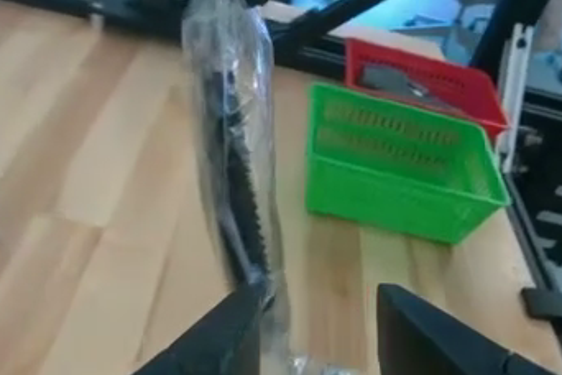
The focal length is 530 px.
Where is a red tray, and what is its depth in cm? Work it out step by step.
Pixel: (459, 84)
Edge pixels: (348, 52), (503, 115)
Span in pixels = sqrt((503 - 348)^2 + (115 - 52)^2) = 167 px
True span: about 16.2 cm
Distance from the camera = focal length * true span / span in pixels = 530 * 16.2 / 167 = 51.4 cm
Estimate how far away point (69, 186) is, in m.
0.37
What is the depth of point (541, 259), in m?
0.44
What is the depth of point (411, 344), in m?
0.08
